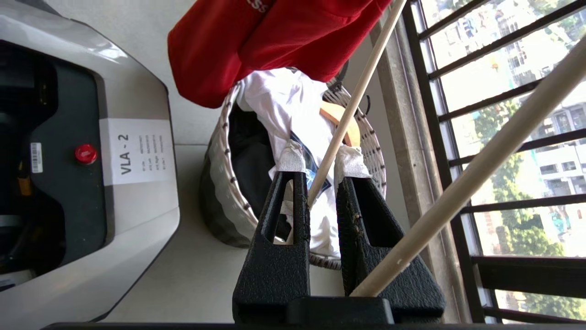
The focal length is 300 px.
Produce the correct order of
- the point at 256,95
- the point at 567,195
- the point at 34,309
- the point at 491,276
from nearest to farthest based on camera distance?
the point at 34,309
the point at 256,95
the point at 567,195
the point at 491,276

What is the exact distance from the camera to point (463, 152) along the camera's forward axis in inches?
31.81

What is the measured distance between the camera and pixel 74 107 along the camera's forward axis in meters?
0.42

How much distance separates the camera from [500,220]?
0.75 m

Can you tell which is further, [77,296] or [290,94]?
[290,94]

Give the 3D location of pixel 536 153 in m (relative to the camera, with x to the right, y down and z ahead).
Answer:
(0.550, -0.037, 0.670)

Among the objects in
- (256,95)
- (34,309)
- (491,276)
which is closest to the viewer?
(34,309)

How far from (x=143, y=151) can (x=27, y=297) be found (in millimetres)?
223

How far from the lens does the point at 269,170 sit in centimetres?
50.1

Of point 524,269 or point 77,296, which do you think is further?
point 524,269

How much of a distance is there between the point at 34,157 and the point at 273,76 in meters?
0.36

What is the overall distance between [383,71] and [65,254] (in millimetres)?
846

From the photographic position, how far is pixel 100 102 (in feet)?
1.43

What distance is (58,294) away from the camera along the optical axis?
1.183 feet

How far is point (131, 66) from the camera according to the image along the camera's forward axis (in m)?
0.47

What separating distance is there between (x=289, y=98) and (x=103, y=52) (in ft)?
1.00

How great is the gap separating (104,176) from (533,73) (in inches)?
35.19

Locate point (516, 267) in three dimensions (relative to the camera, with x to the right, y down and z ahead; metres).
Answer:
(0.527, 0.236, 0.703)

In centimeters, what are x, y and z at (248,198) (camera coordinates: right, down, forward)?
(-7.7, 4.7, 46.7)

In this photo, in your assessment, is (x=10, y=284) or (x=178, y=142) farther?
(x=178, y=142)

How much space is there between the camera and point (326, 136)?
0.58 meters

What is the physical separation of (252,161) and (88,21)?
55.9cm

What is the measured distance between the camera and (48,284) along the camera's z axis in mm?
356
